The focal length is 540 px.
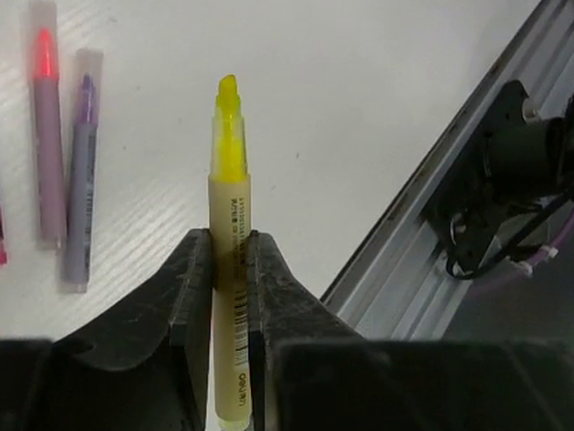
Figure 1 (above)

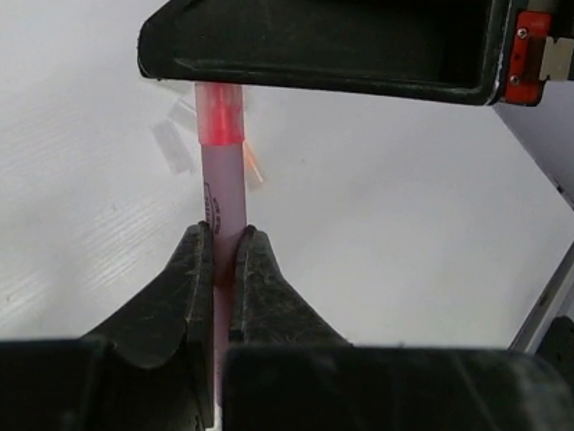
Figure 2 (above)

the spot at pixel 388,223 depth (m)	0.473
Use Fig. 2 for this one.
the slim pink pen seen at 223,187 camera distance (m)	0.138
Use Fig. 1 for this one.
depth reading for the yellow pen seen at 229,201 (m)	0.131
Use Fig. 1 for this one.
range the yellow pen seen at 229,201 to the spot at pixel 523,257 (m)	0.435
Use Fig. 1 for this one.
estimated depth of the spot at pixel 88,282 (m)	0.256
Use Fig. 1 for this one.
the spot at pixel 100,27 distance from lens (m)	0.270
